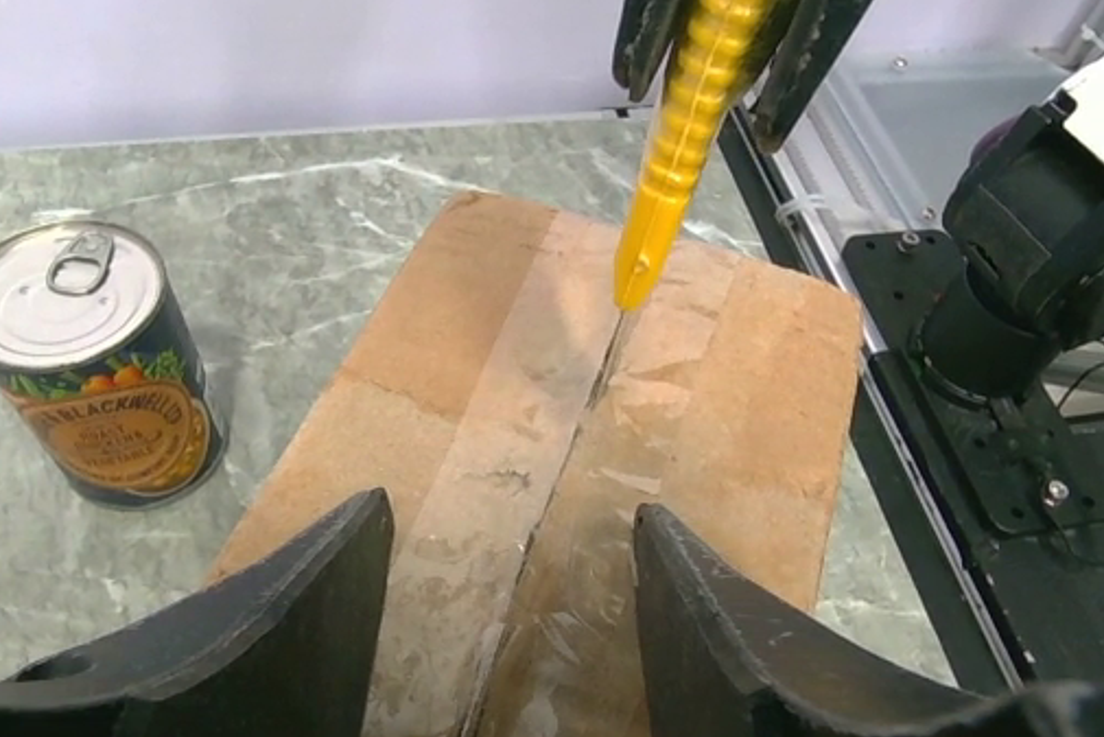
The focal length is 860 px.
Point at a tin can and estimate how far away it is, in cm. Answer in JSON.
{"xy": [90, 364], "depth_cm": 30.2}
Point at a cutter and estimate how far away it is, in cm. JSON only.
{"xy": [709, 90], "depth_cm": 10.7}
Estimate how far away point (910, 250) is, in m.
0.507
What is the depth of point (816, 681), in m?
0.075
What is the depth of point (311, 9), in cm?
52.5
